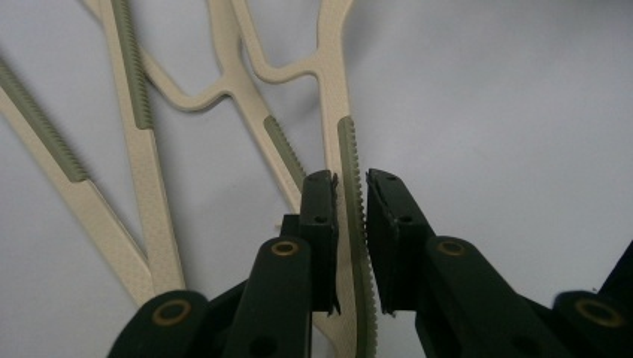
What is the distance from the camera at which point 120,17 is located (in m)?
0.143

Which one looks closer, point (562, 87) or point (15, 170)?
point (15, 170)

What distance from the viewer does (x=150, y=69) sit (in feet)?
0.455

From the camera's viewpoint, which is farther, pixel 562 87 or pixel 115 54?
pixel 562 87

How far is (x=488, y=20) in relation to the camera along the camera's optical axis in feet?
0.542

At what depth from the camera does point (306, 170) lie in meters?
0.127

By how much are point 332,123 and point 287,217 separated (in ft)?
0.112

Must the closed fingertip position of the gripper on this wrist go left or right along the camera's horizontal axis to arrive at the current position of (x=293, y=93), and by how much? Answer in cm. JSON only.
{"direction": "left", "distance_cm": 2.0}

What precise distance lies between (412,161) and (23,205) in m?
0.159

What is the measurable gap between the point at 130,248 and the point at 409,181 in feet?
0.353

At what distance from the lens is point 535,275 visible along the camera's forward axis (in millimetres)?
131

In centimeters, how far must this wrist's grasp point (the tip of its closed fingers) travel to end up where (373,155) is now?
3.6

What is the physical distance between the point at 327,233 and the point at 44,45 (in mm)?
163

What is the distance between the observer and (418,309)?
74 mm

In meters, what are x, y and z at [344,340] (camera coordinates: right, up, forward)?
(0.009, -0.049, 0.098)

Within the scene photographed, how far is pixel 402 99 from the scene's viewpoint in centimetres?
14.9

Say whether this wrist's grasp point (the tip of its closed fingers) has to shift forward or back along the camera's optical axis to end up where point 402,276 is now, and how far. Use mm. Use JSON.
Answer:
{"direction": "back", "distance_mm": 37}

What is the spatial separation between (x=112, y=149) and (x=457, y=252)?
133 millimetres

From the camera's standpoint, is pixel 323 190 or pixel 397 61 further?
pixel 397 61

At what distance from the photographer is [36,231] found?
123 millimetres

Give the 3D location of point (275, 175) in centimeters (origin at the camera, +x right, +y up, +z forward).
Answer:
(-1.6, 0.1, 12.9)

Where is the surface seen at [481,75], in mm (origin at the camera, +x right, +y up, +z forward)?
(80, 50, 155)

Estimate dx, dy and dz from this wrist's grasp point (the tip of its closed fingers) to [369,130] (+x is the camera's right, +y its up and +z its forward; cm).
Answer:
(1.3, 2.8, 3.1)

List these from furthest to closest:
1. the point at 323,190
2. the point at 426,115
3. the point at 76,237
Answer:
the point at 426,115 → the point at 76,237 → the point at 323,190

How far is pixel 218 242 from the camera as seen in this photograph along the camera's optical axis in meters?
0.127

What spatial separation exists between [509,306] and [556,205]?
0.113m

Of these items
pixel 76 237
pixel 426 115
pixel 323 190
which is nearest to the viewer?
pixel 323 190
